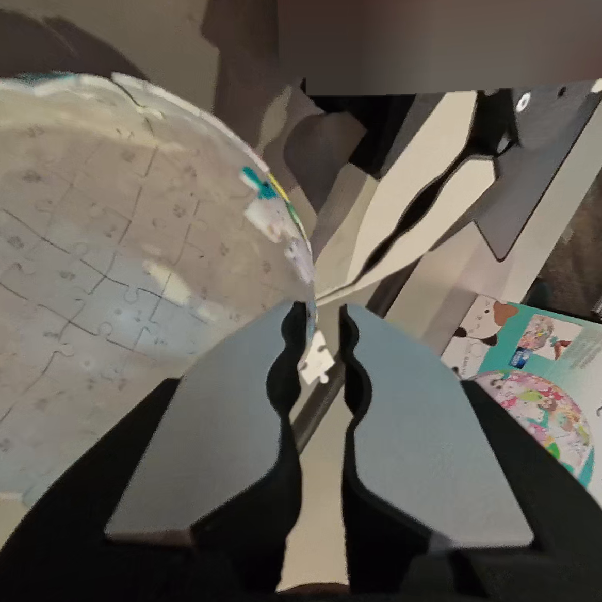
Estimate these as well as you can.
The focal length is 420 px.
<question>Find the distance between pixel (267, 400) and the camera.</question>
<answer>~0.086 meters</answer>
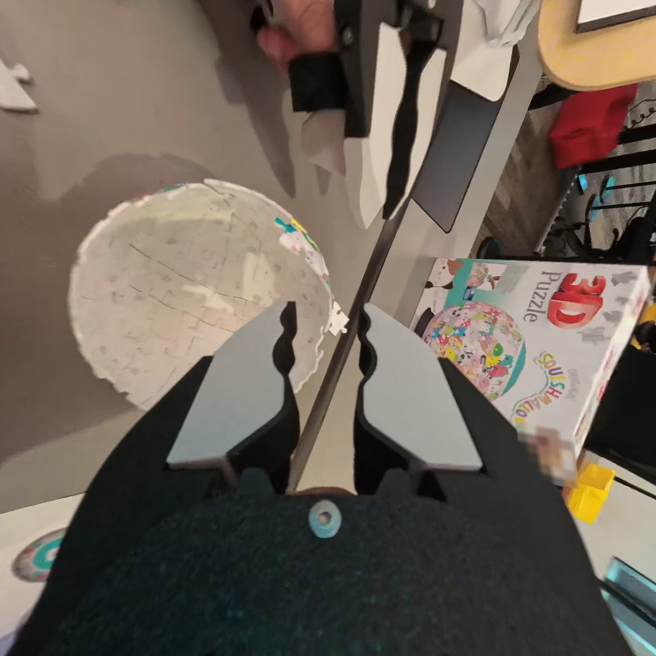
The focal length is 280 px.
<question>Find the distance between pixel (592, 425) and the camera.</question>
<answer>~1.097 meters</answer>
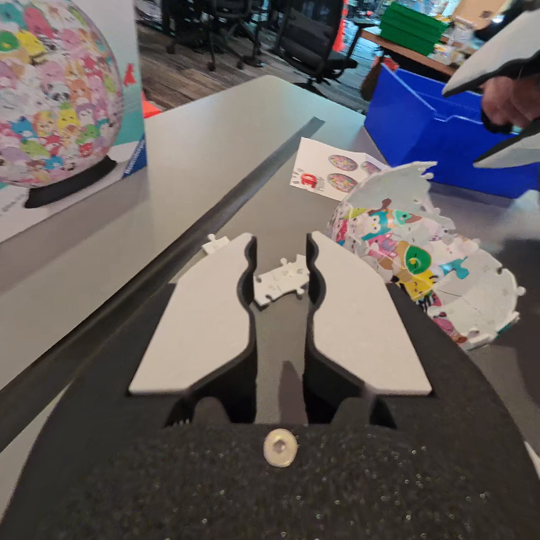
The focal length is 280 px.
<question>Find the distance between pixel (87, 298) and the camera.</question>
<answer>~0.192 meters</answer>
